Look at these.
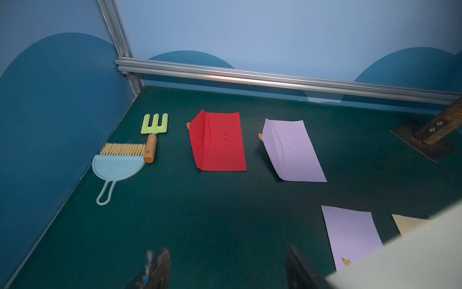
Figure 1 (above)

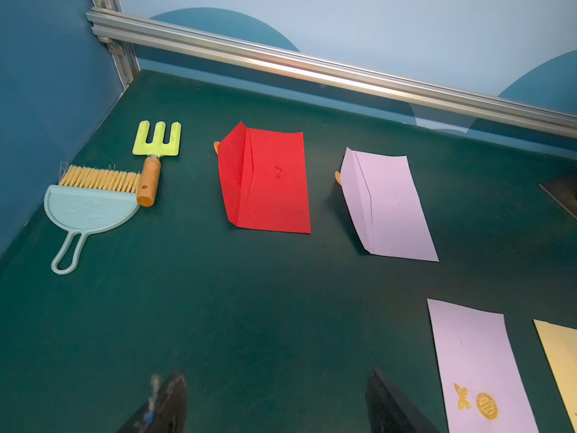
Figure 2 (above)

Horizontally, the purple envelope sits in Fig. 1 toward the right.
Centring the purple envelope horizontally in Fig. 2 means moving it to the left.
